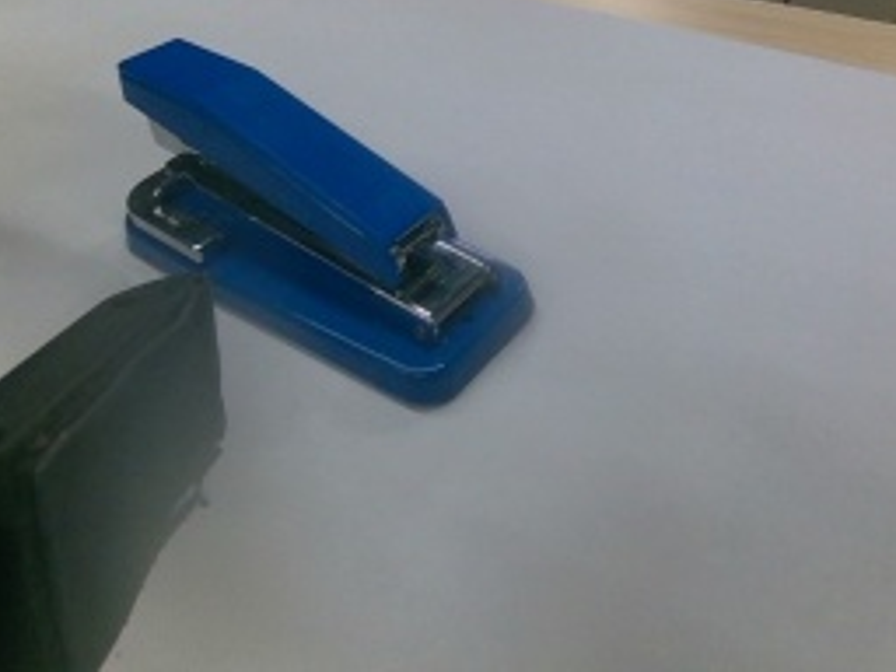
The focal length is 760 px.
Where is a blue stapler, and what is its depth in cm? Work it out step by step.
Pixel: (278, 208)
Edge pixels: (241, 314), (356, 142)
Size in pixels = sqrt((356 - 241)^2 + (314 - 142)^2) = 207 px
Physical size: about 6.0 cm
Distance = focal length * physical size / size in pixels = 760 * 6.0 / 207 = 22.0 cm
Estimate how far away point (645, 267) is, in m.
0.227
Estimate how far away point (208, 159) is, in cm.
23.3
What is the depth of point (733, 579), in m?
0.153
